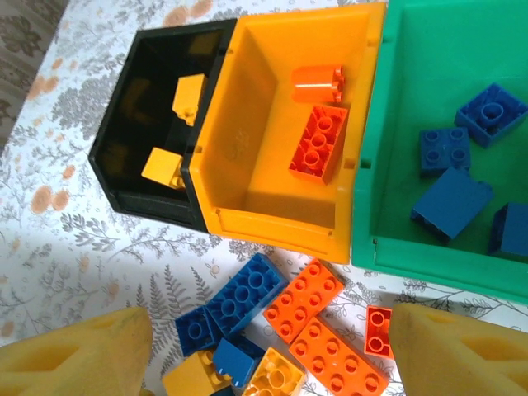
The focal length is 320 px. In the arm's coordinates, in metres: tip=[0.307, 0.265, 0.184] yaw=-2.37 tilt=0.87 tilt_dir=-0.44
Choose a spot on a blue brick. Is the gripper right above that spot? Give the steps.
Blue brick: pixel (454, 201)
Going straight down, the gripper lands at: (358, 317)
Offset right in the image ≈ 0.074 m
Offset up in the image ≈ 0.069 m
Image right, in the arm's axes = (cos(yaw), sin(yaw)) = (cos(-2.37), sin(-2.37)) = (-0.717, -0.697)
Image up, in the arm's axes = (-sin(yaw), cos(yaw)) = (0.697, -0.717)
Move = offset right × image right + offset up × image up = 0.074 × (-0.717, -0.697) + 0.069 × (0.697, -0.717) = (-0.005, -0.101) m
Target = tip + move = (0.307, 0.265) + (-0.005, -0.101) = (0.302, 0.164) m
Distance to move = √((-0.005)² + (-0.101)²) = 0.101 m
Lined up (within 0.02 m)? 0.101 ≥ 0.02, so no
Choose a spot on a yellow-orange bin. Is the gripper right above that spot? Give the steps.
Yellow-orange bin: pixel (252, 200)
Going straight down, the gripper lands at: (358, 317)
Offset right in the image ≈ -0.083 m
Offset up in the image ≈ 0.105 m
Image right, in the arm's axes = (cos(yaw), sin(yaw)) = (cos(-2.37), sin(-2.37)) = (-0.717, -0.697)
Image up, in the arm's axes = (-sin(yaw), cos(yaw)) = (0.697, -0.717)
Move = offset right × image right + offset up × image up = -0.083 × (-0.717, -0.697) + 0.105 × (0.697, -0.717) = (0.133, -0.017) m
Target = tip + move = (0.307, 0.265) + (0.133, -0.017) = (0.440, 0.248) m
Distance to move = √(0.133² + (-0.017)²) = 0.134 m
Lined up (within 0.02 m)? 0.134 ≥ 0.02, so no
